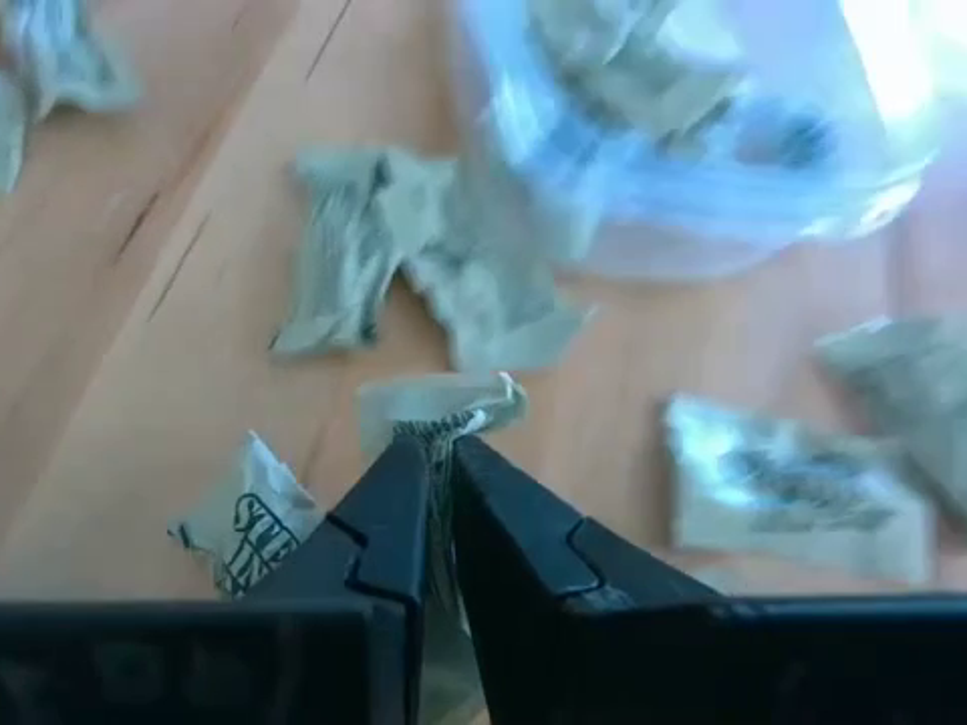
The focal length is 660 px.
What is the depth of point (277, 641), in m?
0.03
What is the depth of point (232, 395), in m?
0.13
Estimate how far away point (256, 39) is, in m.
0.17
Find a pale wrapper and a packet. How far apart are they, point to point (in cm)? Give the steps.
Pale wrapper: at (77, 71), depth ≈ 14.6 cm
Packet: at (792, 492), depth ≈ 14.1 cm
Gap across the image ≈ 18.3 cm
Depth gap = 14.6 - 14.1 = 0.5 cm
Straight-line distance = √(gap across the image² + depth gap²) = √(18.3² + 0.5²) = 18.3 cm
